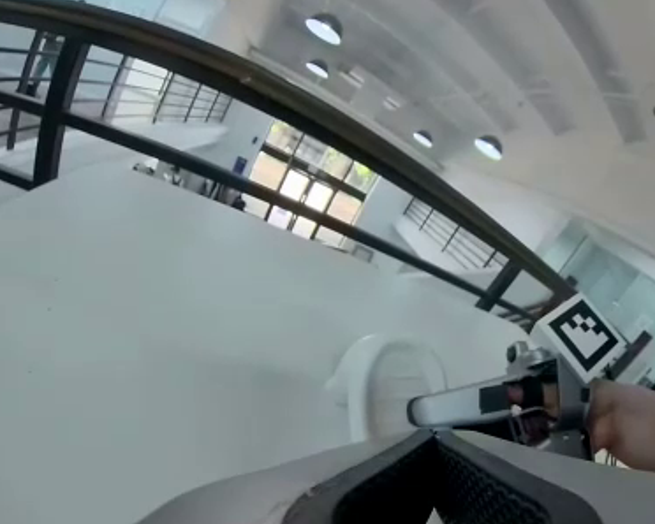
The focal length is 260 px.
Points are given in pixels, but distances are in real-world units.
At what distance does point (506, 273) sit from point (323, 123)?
794mm

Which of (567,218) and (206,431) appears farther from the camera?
(567,218)

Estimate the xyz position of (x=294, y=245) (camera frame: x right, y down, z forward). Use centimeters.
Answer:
(-6.1, -3.1, 52.6)

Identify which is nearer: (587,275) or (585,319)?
(585,319)

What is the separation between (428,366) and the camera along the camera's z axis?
209mm

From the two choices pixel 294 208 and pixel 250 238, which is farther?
pixel 294 208

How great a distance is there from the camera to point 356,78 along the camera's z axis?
5789 mm

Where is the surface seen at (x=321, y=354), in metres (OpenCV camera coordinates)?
(-0.010, 0.102, 0.296)

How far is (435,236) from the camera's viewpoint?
6036 mm

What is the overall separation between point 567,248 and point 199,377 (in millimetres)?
6120

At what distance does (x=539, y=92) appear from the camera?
3.183 m

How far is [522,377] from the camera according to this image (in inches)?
6.05

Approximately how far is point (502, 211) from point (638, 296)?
323.2 cm

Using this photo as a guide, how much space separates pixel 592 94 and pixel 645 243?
2.371 meters

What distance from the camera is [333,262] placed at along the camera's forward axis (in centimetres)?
53.9

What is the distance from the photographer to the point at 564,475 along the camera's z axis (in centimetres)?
4.0

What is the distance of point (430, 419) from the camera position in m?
0.173

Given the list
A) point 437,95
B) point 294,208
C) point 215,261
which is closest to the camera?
point 215,261

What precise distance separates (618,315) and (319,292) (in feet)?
19.174

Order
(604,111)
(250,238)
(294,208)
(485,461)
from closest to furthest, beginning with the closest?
(485,461)
(250,238)
(294,208)
(604,111)

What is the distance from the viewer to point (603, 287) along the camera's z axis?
10.920 ft

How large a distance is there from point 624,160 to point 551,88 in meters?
1.666

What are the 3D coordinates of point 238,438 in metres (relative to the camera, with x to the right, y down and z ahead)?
(-0.073, 0.124, 0.178)
